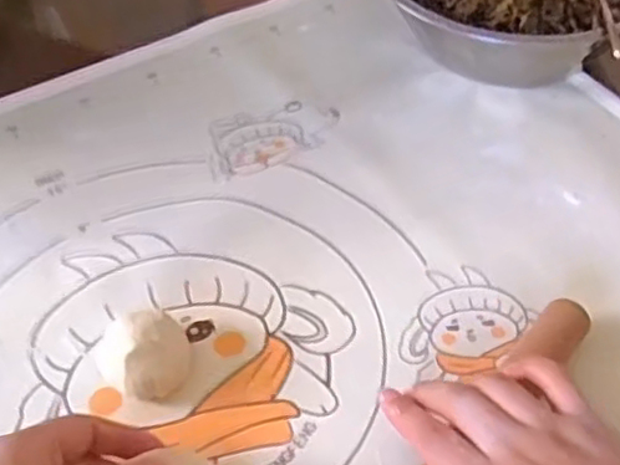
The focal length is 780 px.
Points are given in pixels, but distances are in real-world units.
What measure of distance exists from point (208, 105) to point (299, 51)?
3.17 inches

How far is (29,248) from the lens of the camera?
0.476 metres

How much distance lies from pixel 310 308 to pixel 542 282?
5.18 inches

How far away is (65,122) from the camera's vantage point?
0.551 metres

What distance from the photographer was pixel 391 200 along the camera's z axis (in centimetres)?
47.8

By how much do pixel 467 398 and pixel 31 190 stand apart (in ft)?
1.010

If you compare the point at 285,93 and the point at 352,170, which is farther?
the point at 285,93

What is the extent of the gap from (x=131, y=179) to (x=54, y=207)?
0.158 feet

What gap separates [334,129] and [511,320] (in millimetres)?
180

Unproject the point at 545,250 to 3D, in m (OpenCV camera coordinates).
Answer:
(0.138, 0.011, 0.447)

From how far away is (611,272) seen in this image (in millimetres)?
432

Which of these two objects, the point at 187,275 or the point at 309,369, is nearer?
the point at 309,369

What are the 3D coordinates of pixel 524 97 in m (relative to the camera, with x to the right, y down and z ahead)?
(0.148, -0.091, 0.538)

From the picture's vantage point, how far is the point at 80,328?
17.06 inches

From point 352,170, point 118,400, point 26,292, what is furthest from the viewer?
point 352,170

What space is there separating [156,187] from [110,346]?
0.443 ft

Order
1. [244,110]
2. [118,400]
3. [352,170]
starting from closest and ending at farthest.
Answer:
[118,400], [352,170], [244,110]

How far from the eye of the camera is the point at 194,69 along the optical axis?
581mm

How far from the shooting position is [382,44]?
0.585 meters

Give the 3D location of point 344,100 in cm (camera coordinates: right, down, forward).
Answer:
(2.5, -8.7, 54.4)

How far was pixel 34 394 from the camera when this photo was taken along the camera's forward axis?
1.342 feet

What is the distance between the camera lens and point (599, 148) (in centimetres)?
50.5

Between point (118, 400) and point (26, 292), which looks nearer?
point (118, 400)
